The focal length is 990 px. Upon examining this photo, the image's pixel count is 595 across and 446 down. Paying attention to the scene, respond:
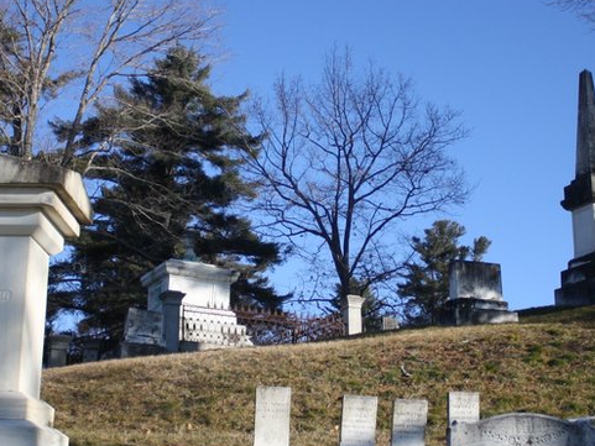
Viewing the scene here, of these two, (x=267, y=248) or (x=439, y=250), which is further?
(x=439, y=250)

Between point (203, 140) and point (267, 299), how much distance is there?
5.96 meters

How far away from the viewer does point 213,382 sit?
45.8ft

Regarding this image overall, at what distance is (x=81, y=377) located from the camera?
49.0 ft

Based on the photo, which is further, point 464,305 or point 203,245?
point 203,245

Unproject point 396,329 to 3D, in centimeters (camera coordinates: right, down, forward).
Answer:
(211, 227, 2105)

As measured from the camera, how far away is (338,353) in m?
15.3

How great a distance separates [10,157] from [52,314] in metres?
28.0

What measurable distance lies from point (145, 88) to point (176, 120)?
277 inches

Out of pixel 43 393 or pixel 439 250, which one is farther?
pixel 439 250

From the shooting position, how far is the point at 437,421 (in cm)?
1168

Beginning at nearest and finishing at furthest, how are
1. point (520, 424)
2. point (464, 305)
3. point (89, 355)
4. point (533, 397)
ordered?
1. point (520, 424)
2. point (533, 397)
3. point (464, 305)
4. point (89, 355)

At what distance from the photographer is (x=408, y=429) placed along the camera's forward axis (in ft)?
30.1

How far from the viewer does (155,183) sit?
103 feet

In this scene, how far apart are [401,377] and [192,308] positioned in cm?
1135

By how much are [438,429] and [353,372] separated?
3128 millimetres

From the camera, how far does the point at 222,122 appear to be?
34.2 metres

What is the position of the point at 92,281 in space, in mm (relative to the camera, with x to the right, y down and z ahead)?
(-7028, 1992, 33598)

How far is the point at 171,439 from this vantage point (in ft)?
32.6

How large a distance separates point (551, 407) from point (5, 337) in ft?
25.0

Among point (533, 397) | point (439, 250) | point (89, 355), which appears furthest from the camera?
point (439, 250)

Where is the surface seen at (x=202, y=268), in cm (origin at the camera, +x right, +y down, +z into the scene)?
(-249, 120, 2568)

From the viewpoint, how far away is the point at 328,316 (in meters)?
26.4
